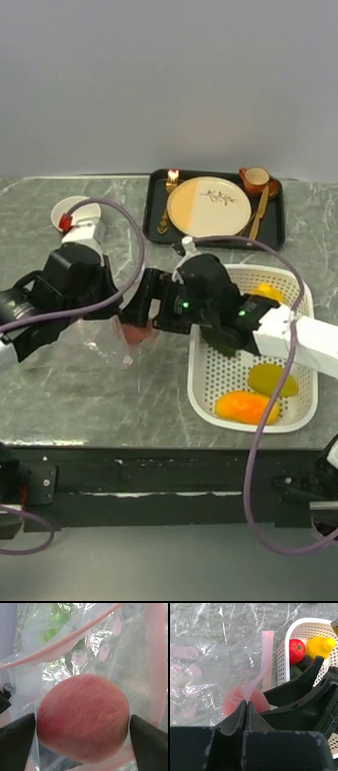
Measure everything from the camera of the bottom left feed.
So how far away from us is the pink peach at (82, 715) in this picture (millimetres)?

About 119 millimetres from the camera.

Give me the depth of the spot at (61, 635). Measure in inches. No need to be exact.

Estimated at 15 inches.

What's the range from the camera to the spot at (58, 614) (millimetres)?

The camera is 403 millimetres from the spot at (58, 614).

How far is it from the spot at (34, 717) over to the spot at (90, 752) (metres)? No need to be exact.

0.06 metres

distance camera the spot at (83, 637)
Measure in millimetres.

That's 340 millimetres.

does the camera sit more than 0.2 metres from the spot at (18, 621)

yes

